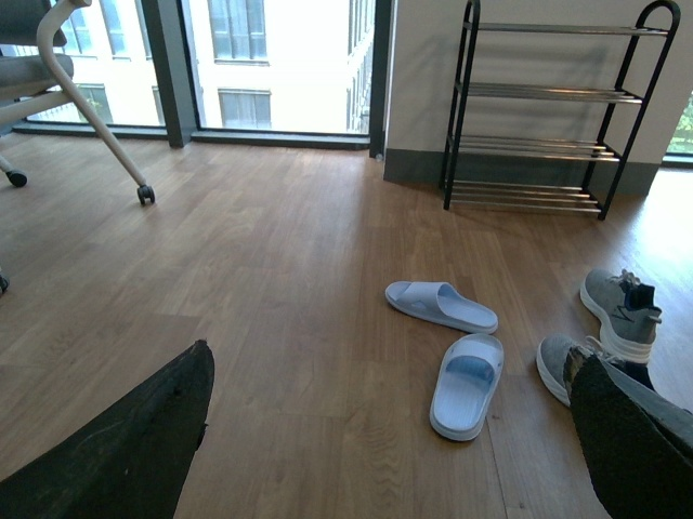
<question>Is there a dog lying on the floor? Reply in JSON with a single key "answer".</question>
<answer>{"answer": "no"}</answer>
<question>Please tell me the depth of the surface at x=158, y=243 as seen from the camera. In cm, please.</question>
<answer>116 centimetres</answer>
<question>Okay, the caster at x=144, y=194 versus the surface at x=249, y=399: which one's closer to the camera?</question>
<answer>The surface at x=249, y=399</answer>
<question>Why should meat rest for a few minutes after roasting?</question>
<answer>Resting lets the juices settle back through the meat so that fewer run out when it is cut.</answer>
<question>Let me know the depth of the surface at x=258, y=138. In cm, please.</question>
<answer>183 centimetres</answer>
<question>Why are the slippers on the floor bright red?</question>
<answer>The slippers aren't red; they are pale blue.</answer>
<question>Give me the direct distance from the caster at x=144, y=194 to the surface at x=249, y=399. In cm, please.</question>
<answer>91 centimetres</answer>
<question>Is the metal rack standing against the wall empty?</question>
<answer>Yes, there is nothing on its shelves.</answer>
